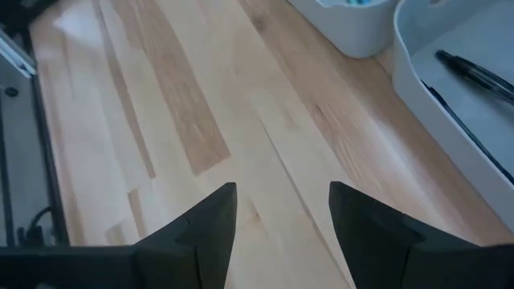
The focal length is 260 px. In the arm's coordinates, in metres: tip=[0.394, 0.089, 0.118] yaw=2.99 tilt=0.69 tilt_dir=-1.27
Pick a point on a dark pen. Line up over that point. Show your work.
Dark pen: pixel (471, 71)
Going straight down, the gripper lands at: (319, 202)
Error right in the picture: about 0.122 m
Error up in the picture: about 0.097 m
Picture right, in the arm's axes = (cos(yaw), sin(yaw)) = (cos(2.99), sin(2.99)) = (-0.989, 0.151)
Picture up, in the arm's axes = (-sin(yaw), cos(yaw)) = (-0.151, -0.989)
Move = error right * picture right + error up * picture up = 0.122 * (-0.989, 0.151) + 0.097 * (-0.151, -0.989) = (-0.135, -0.078) m
New position = tip + move = (0.394, 0.089) + (-0.135, -0.078) = (0.259, 0.011) m
Length of the move = sqrt((-0.135)^2 + (-0.078)^2) = 0.156 m
Lined up already (within 0.02 m)? 0.156 >= 0.02, so no
